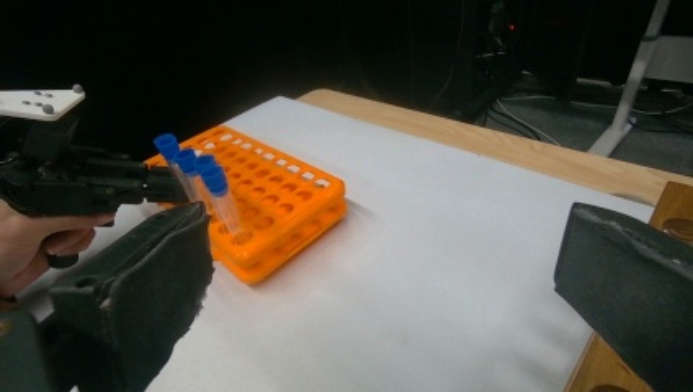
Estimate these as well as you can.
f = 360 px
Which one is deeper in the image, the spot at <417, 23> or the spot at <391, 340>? the spot at <417, 23>
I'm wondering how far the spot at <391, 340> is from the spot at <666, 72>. 1624 mm
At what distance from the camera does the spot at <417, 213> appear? 358 mm
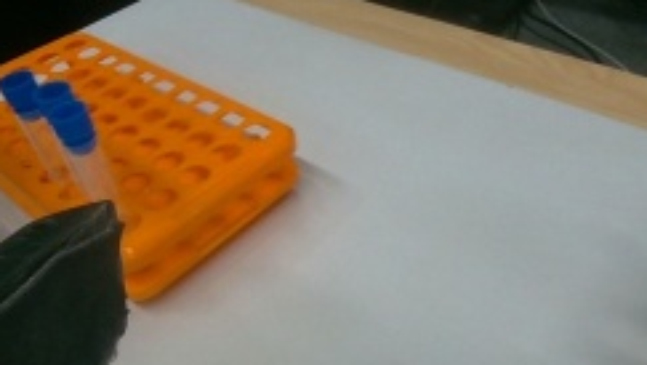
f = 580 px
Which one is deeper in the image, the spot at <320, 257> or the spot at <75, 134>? the spot at <320, 257>
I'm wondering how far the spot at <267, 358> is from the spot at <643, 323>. 178 mm
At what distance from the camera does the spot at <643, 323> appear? 265 mm
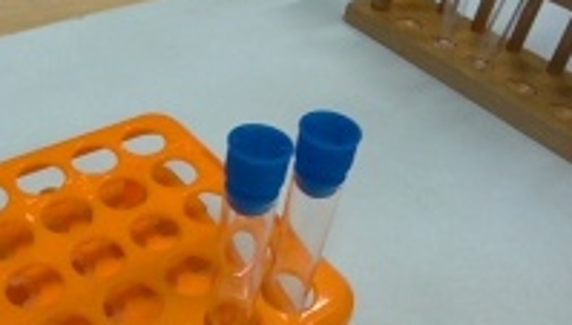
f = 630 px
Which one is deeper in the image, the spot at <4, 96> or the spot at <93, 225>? the spot at <4, 96>
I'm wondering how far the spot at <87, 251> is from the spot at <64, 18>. 295 mm
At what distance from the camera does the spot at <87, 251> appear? 207 mm
